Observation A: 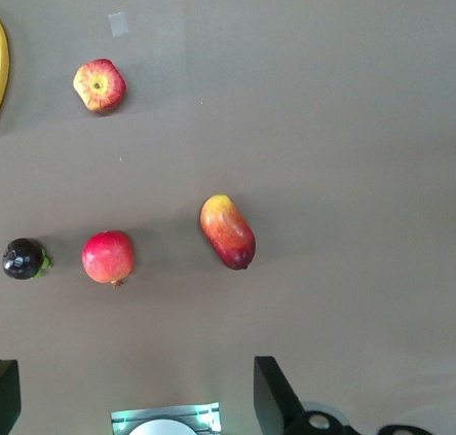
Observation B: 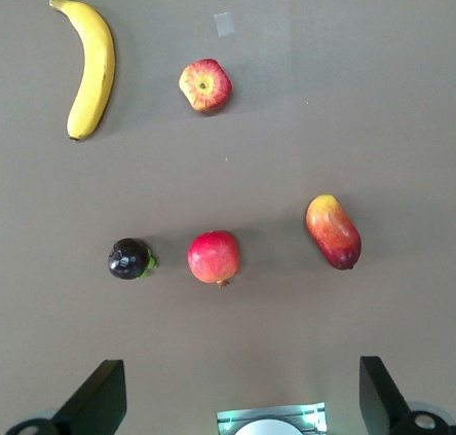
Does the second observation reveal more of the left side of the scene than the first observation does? yes
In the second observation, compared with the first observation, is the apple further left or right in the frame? right
